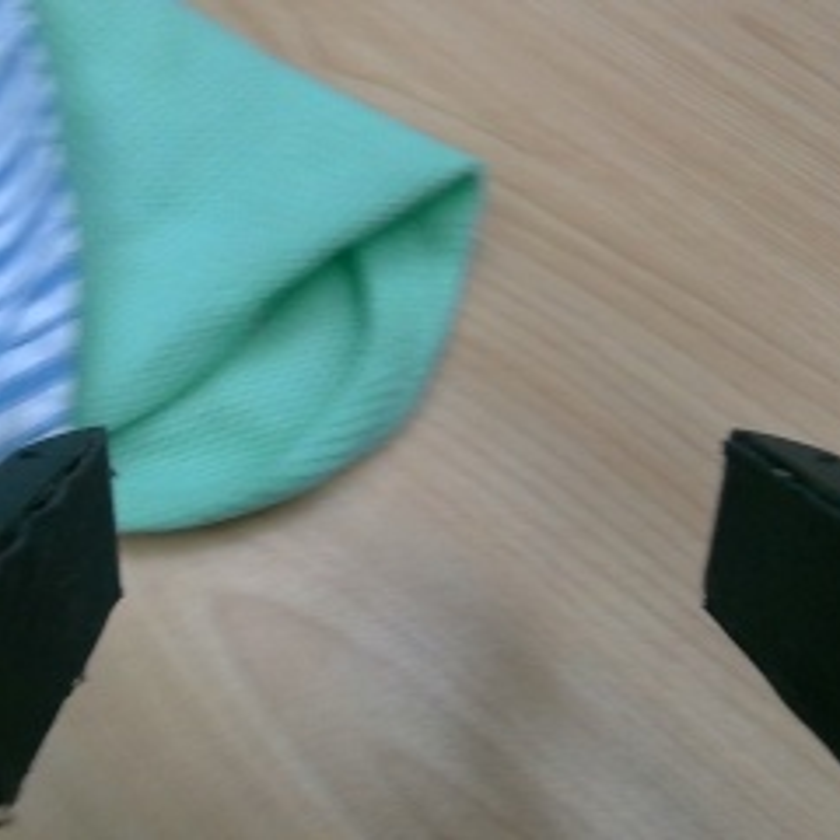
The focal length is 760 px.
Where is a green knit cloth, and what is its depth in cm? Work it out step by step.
Location: (278, 211)
Edges: (84, 267), (470, 227)
Size in the image = √((470 − 84)² + (267 − 227)²) = 388 px
Real size ≈ 8.2 cm
Distance from the camera = focal length × real size ÷ size in the image = 760 × 8.2 ÷ 388 = 16.1 cm
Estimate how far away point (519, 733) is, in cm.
12.6
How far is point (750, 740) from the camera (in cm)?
12.9
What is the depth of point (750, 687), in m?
0.133
